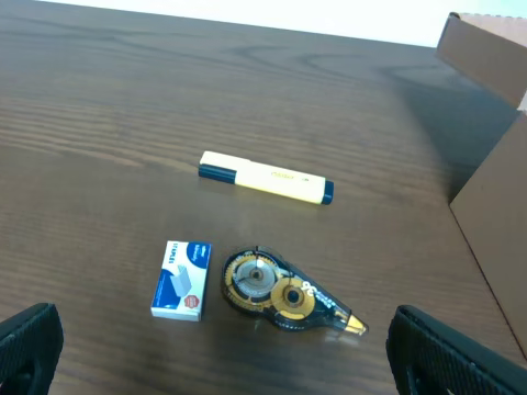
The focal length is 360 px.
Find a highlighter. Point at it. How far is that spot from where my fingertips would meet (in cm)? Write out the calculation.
Where the fingertips would meet: at (218, 324), depth ~ 9.5 cm
Highlighter: at (231, 169), depth ~ 30.8 cm
Forward = object depth - fingertip depth = 30.8 - 9.5 = 21.3 cm
Right of the fingertips ~ 0.9 cm
Down from the fingertips ~ -5.9 cm
Distance = sqrt(forward**2 + right**2 + down**2) = sqrt(21.3**2 + 0.9**2 + (-5.9)**2) = 22.1 cm
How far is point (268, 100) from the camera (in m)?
0.411
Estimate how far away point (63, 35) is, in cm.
49.3
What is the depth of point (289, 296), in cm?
23.0
